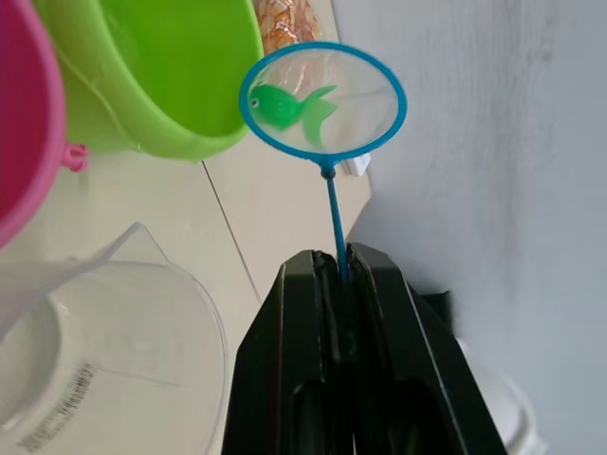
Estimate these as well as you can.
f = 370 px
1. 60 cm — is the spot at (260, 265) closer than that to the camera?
Yes
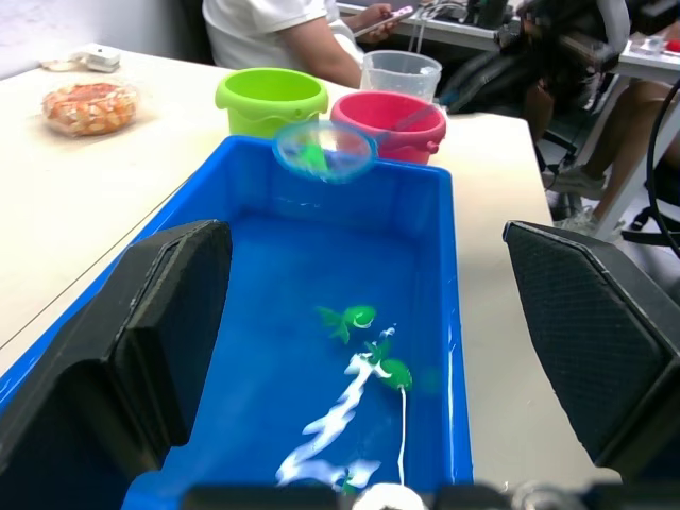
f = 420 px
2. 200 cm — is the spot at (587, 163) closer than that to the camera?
Yes
